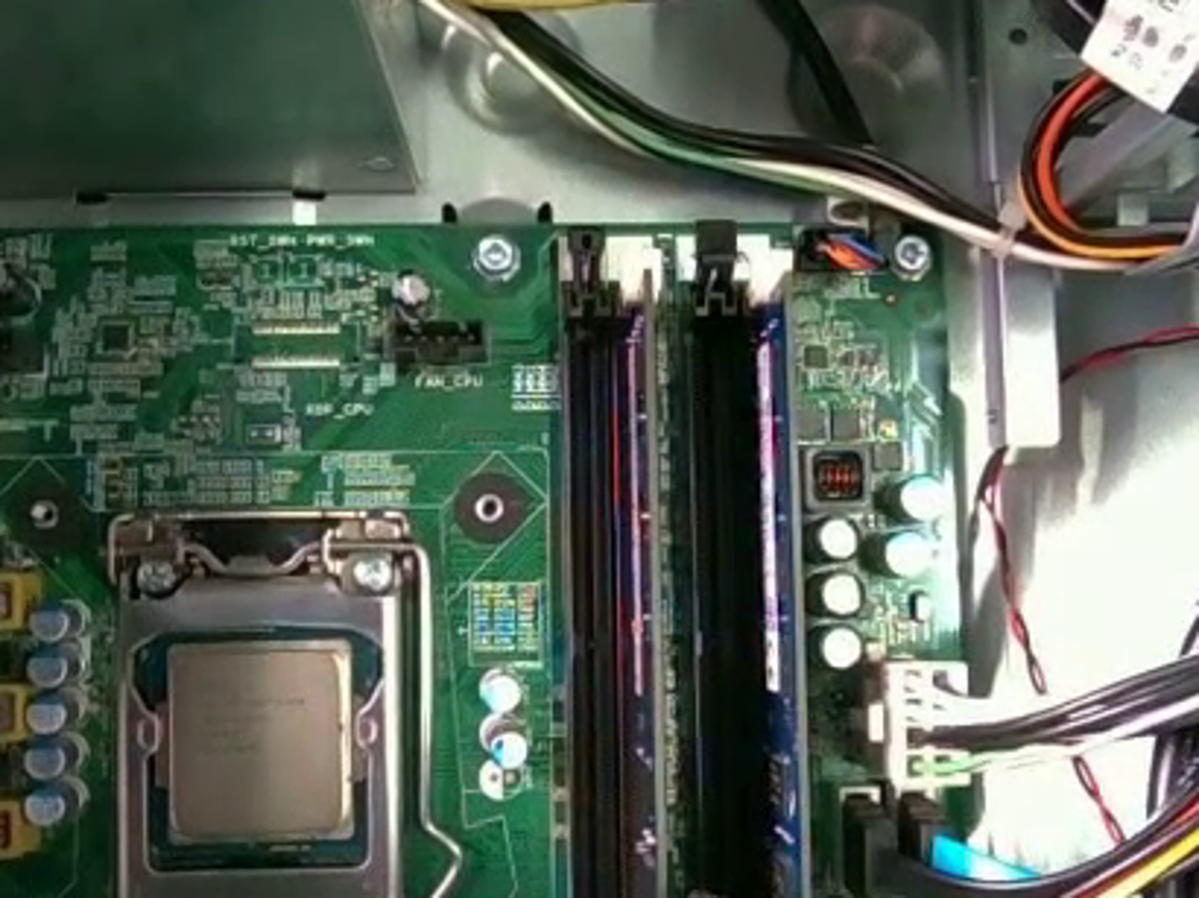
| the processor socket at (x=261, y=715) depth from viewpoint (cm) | 18.9 |
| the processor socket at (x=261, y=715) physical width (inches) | 1.2 |
